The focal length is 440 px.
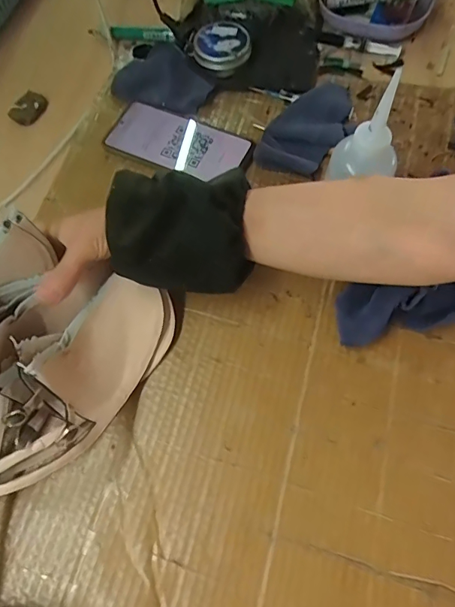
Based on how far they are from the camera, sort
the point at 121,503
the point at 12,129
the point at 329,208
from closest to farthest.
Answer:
the point at 329,208 → the point at 121,503 → the point at 12,129

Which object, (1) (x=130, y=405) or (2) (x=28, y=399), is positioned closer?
(2) (x=28, y=399)

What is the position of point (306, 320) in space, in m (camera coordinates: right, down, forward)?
(0.076, 0.016, 0.422)

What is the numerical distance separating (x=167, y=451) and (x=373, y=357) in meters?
0.204

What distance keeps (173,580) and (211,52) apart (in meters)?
0.539

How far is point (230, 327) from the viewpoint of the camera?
42.4 cm

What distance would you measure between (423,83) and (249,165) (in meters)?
0.253

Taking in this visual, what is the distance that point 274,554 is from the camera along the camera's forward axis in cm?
34.6

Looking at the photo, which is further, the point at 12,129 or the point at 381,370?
the point at 12,129

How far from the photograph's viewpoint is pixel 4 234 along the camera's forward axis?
1.102ft

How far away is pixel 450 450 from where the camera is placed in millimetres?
372

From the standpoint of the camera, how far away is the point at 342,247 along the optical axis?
334 mm

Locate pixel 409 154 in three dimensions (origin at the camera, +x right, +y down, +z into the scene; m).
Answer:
(0.205, -0.167, 0.496)

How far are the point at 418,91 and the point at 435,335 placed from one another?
1.027ft

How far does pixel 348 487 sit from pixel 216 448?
0.372 feet

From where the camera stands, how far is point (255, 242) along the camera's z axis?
0.364m

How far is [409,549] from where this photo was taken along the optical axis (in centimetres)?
34.4

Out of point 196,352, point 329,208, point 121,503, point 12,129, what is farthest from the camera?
point 12,129

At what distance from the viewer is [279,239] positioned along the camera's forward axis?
354 millimetres

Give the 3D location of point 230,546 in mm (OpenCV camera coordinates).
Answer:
(3, 193, 350)

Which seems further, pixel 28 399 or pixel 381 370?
pixel 381 370

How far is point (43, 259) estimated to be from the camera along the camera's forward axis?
37.3 cm

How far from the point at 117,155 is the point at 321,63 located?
11.32 inches
